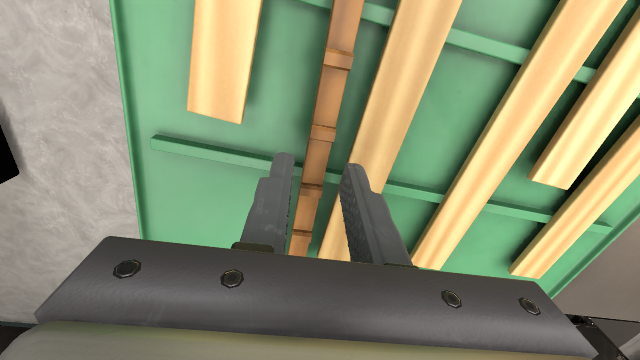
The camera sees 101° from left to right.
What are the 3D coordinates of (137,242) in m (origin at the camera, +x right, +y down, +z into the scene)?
(-0.041, 0.014, 0.060)

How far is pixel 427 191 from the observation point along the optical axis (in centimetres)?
19.6

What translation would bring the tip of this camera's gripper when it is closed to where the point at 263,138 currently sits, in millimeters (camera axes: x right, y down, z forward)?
(-36, -24, 26)

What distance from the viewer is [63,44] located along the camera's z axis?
845 mm

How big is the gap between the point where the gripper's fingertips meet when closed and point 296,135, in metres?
0.039

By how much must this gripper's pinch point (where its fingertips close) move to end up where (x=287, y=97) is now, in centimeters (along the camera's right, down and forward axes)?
(-1.9, -4.7, 1.3)

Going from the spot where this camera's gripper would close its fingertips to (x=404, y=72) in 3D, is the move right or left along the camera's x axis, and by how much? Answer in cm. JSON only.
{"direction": "right", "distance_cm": 4.8}

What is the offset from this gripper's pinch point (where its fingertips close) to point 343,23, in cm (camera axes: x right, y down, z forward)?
(1.3, -7.2, -2.4)

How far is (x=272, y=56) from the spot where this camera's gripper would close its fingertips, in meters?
0.072

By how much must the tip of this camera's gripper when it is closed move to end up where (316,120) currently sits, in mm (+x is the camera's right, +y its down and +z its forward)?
(-1, -30, 0)

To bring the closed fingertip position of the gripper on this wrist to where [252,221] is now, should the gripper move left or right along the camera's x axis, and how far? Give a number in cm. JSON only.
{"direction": "left", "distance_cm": 2.2}

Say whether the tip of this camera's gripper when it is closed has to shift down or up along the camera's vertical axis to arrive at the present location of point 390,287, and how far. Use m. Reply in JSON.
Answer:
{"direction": "down", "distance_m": 0.029}

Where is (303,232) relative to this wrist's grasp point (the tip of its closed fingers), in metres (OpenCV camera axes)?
(-0.010, 0.041, 0.040)

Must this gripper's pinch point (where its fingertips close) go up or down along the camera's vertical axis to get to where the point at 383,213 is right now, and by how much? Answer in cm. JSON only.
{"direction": "down", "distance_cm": 1.8}

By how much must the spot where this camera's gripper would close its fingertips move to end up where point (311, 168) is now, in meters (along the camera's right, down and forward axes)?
(-0.004, -0.003, 0.016)

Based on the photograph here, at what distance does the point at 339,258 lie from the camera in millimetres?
219

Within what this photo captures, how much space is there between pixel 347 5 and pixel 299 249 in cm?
15.9

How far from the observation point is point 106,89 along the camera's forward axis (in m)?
0.918
